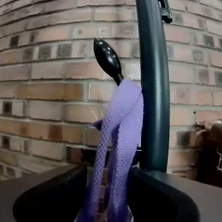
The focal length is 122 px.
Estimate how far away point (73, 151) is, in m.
0.338
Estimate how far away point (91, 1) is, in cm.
33.5
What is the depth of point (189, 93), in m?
0.317
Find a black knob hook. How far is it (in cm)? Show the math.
Position in the image: (108, 59)
Endpoints: (99, 65), (117, 56)
Apparent size = sqrt((117 - 99)^2 + (65 - 56)^2) = 20 px
Actual size ≈ 1.9 cm
Depth = focal length * actual size / apparent size = 122 * 1.9 / 20 = 11.6 cm
